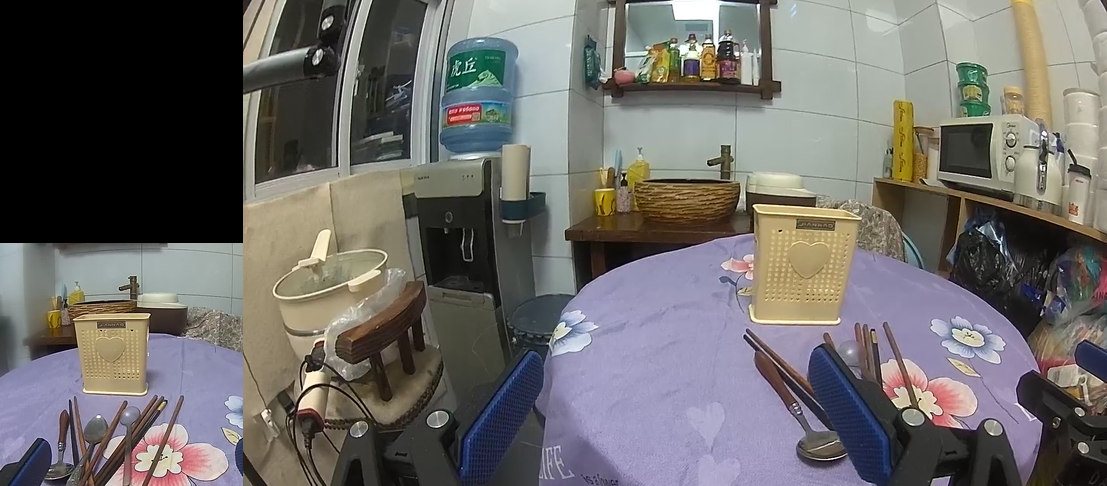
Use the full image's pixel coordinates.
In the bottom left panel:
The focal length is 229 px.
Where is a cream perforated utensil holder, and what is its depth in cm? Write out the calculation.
Pixel: (113, 354)
Edge pixels: (79, 354), (147, 354)
Size in pixels = 147 − 79 = 68 px
True size ≈ 13.4 cm
Depth = focal length × true size ÷ size in pixels = 229 × 13.4 ÷ 68 = 45.1 cm
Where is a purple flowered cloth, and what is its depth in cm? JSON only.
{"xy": [216, 372], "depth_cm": 56.0}
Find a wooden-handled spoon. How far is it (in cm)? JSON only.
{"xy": [60, 448], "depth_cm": 29.9}
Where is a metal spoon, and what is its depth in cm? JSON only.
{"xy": [89, 438], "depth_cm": 31.8}
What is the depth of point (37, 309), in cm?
119.5
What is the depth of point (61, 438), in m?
0.32
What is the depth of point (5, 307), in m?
1.06
